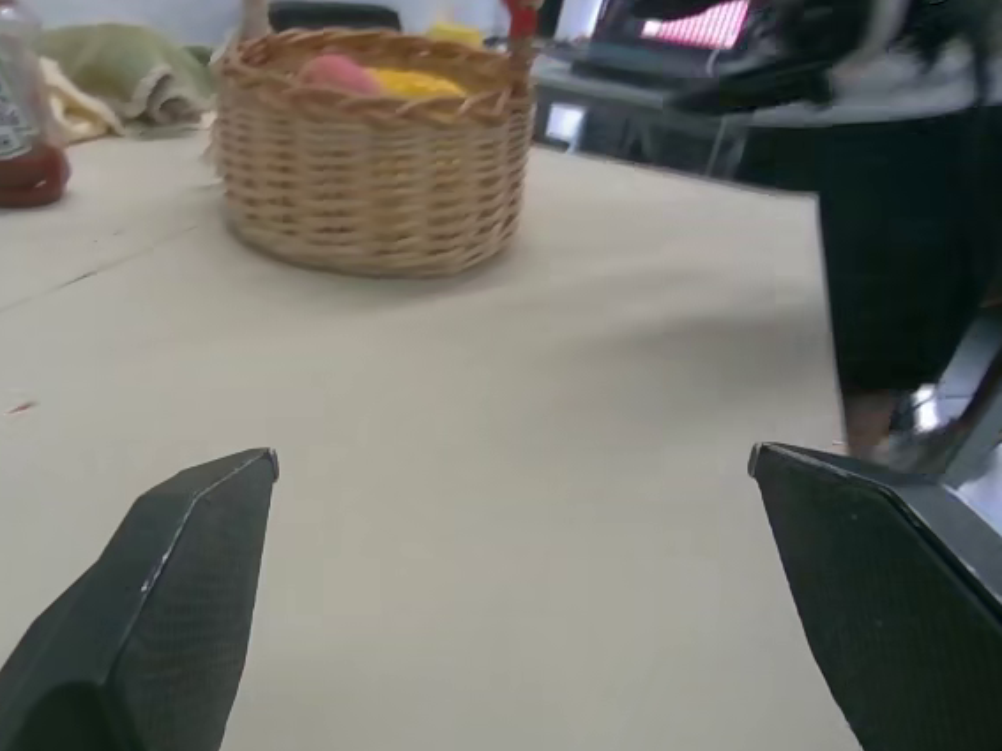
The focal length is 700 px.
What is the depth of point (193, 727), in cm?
6.9
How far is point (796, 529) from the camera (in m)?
0.091
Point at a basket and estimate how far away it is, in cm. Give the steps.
Position in the image: (349, 182)
Endpoints: (217, 118), (523, 171)
Size in pixels = sqrt((523 - 217)^2 + (171 - 118)^2) = 311 px
True size ≈ 18.4 cm
Depth = focal length * true size / size in pixels = 700 * 18.4 / 311 = 41.4 cm
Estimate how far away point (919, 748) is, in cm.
6.7
